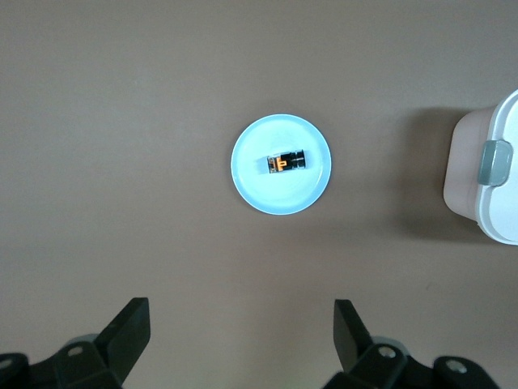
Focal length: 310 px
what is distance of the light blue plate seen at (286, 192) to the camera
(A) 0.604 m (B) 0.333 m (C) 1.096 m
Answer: A
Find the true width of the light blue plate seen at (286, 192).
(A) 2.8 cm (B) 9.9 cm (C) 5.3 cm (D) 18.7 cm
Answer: D
